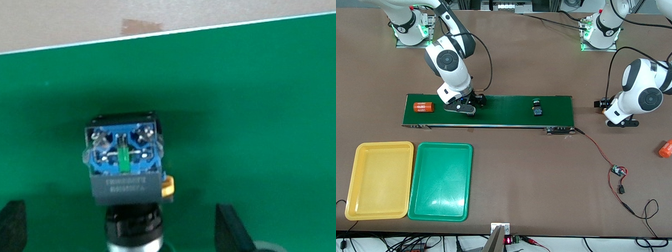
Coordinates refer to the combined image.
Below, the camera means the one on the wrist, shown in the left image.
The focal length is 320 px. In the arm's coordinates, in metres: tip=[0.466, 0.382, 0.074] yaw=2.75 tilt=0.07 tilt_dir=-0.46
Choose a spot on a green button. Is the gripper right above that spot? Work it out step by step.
Green button: at (124, 180)
Going straight down, the gripper lands at: (123, 211)
Error right in the image ≈ 0.003 m
Error up in the image ≈ 0.022 m
Image right, in the arm's axes = (cos(yaw), sin(yaw)) = (cos(2.75), sin(2.75)) = (-0.924, 0.382)
Image up, in the arm's axes = (-sin(yaw), cos(yaw)) = (-0.382, -0.924)
Move = error right · image right + error up · image up = 0.003 · (-0.924, 0.382) + 0.022 · (-0.382, -0.924) = (-0.011, -0.019) m
Goal = tip + move = (0.466, 0.382) + (-0.011, -0.019) = (0.455, 0.363) m
Length of the move = √((-0.011)² + (-0.019)²) = 0.022 m
Lined up (within 0.02 m)? 0.022 ≥ 0.02, so no
